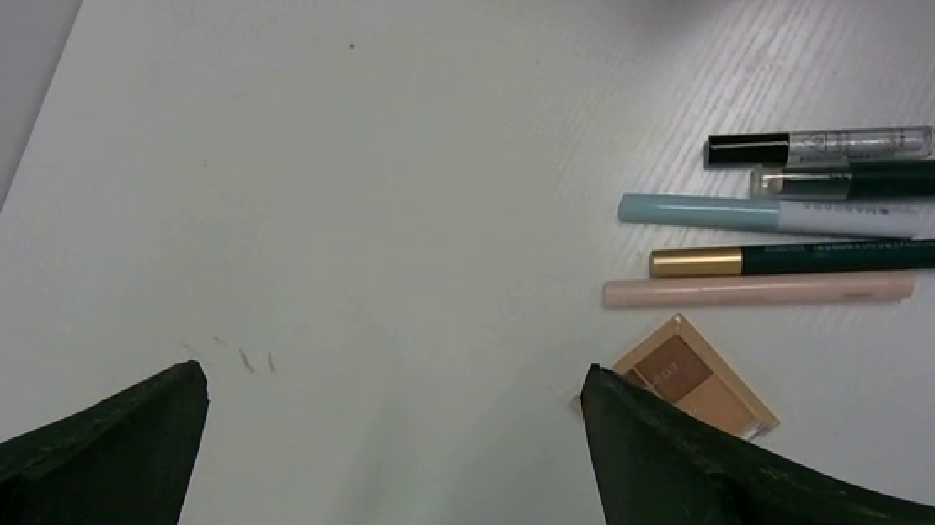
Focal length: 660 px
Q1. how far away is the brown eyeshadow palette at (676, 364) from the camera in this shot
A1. About 12.4 inches.

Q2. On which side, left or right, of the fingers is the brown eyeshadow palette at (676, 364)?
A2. Right.

